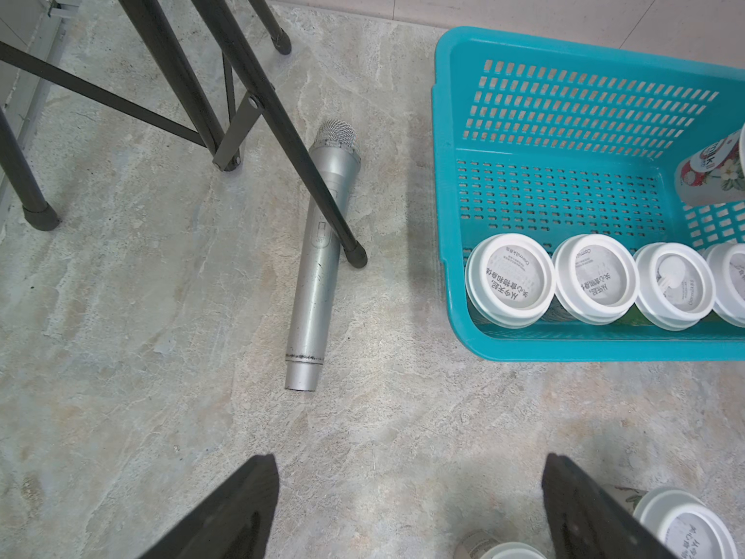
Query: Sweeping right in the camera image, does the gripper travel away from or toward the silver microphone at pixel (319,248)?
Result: away from
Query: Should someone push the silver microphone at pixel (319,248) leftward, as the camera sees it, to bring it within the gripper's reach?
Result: no
